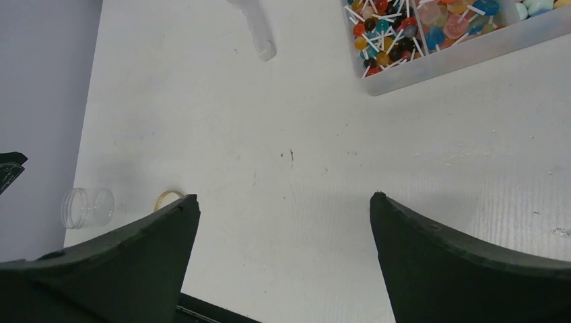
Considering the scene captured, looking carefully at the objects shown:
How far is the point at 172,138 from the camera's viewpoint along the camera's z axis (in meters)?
0.544

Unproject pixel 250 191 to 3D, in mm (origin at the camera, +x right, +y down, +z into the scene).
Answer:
(-52, 41, 434)

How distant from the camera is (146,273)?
0.094m

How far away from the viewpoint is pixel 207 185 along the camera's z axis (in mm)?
482

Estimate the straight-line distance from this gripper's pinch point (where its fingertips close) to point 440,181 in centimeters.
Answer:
22.7

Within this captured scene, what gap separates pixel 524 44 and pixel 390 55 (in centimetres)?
12.0

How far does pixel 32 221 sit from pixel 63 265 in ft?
2.747

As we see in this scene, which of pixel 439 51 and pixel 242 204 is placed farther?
pixel 242 204

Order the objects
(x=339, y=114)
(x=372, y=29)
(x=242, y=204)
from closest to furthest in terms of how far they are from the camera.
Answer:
(x=372, y=29) → (x=339, y=114) → (x=242, y=204)

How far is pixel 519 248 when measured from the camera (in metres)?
0.265

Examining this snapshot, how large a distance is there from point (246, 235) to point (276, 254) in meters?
0.058

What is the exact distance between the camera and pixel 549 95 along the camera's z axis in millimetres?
267

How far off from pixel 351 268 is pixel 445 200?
0.131m

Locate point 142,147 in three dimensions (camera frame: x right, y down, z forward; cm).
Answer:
(-29.2, -3.5, 58.9)

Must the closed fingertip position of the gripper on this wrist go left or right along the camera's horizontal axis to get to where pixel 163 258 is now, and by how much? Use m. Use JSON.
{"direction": "left", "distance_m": 0.044}

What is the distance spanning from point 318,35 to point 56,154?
709 mm

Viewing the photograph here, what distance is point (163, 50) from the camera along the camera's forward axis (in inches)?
23.43

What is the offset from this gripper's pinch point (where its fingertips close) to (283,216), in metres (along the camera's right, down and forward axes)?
(-0.001, 0.054, 0.250)

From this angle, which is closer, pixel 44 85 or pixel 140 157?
pixel 140 157

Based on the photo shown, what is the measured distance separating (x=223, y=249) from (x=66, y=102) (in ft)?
2.029

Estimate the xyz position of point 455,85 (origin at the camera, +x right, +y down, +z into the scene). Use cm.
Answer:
(18.2, -8.5, 30.9)

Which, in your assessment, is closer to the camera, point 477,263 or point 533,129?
point 477,263

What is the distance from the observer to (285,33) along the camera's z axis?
437mm

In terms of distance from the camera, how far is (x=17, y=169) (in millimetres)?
319

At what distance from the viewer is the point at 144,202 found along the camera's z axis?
0.563 m

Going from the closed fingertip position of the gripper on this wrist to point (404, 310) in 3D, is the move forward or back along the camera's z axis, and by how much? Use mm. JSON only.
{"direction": "back", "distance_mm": 45}

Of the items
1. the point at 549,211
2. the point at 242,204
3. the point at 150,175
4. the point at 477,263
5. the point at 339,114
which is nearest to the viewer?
the point at 477,263
